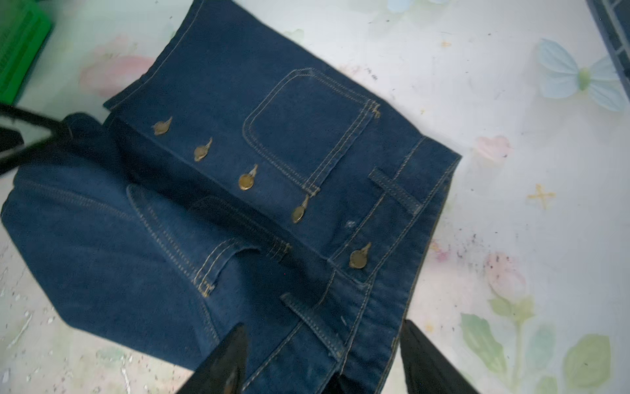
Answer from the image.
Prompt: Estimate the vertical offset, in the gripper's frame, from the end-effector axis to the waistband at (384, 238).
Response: Shift 0.046m down.

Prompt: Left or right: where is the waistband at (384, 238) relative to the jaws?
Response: Right, no doubt.

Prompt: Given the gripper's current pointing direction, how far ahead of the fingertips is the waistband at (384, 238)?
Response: That'd be 0.129m.

